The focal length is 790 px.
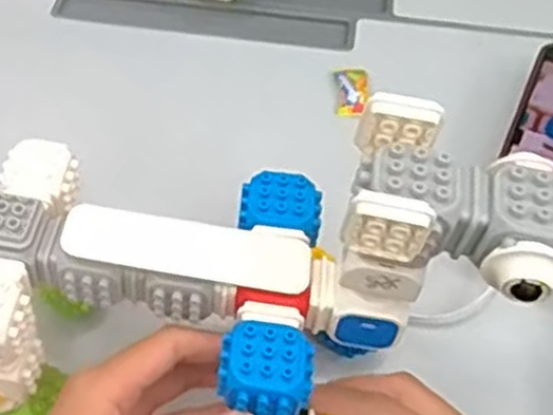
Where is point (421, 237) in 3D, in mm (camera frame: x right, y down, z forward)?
(47, 9, 287)

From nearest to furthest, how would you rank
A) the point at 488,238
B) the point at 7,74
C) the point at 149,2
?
1. the point at 488,238
2. the point at 7,74
3. the point at 149,2

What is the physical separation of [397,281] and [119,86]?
349 mm

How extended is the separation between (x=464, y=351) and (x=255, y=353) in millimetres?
199

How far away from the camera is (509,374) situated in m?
0.483

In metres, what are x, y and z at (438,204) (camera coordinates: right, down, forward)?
(0.053, -0.002, 0.290)

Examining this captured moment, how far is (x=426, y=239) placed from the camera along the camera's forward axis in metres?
0.292

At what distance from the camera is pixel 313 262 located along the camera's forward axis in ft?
1.170

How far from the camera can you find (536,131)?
1.736ft

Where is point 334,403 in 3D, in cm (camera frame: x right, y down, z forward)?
(2.3, 8.6, 37.0)

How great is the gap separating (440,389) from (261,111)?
23.5 cm

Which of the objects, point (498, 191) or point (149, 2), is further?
point (149, 2)

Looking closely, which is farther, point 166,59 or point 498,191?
point 166,59

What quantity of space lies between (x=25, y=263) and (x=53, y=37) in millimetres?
326

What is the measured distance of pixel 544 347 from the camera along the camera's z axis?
488 mm

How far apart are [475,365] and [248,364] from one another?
0.202m

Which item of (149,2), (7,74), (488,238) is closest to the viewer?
(488,238)

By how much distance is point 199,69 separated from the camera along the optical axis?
62.3 cm

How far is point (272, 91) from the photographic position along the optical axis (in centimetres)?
61.4

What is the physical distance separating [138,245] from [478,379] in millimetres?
229

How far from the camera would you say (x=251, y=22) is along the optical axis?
2.124ft

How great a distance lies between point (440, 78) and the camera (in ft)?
2.020

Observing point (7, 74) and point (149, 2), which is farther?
point (149, 2)
